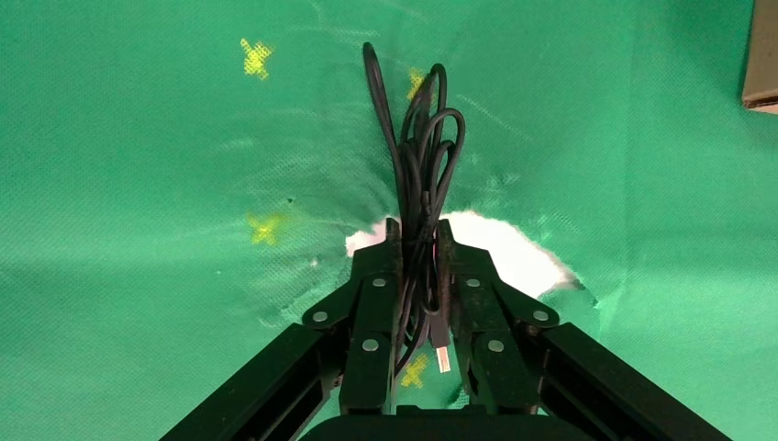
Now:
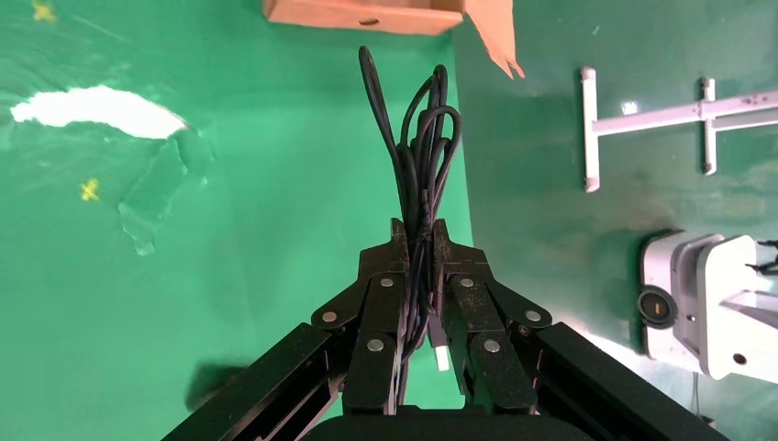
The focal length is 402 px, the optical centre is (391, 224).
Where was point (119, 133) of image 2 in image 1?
hidden
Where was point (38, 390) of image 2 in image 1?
out of view
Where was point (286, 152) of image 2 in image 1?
[719, 343]
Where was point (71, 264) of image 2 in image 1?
out of view
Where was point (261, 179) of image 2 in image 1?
[668, 387]
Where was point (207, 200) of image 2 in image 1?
hidden
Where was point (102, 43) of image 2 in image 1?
[488, 147]
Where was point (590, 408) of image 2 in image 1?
on the gripper
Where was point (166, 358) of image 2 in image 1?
out of view
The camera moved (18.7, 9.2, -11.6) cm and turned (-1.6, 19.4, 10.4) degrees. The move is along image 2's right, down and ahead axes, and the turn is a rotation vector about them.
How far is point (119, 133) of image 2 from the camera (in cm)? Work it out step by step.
Match in image 1: hidden, so can't triangulate
Estimated depth ≈ 29.6 cm
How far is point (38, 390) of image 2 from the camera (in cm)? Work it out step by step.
Match in image 1: out of view, so can't triangulate
Estimated depth ≈ 28.2 cm
